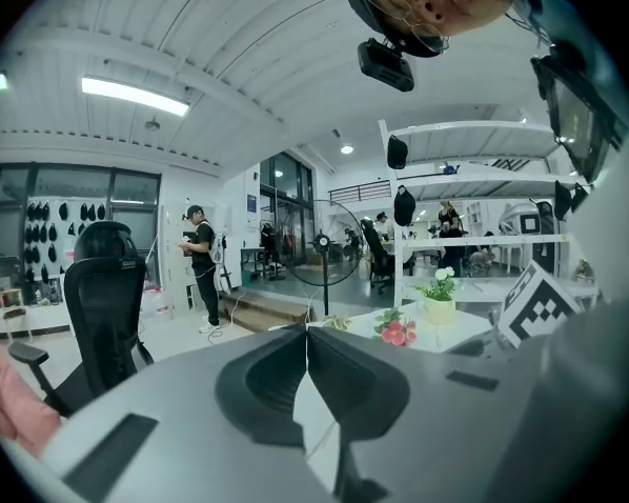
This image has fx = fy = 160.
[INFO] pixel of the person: (x=203, y=280)
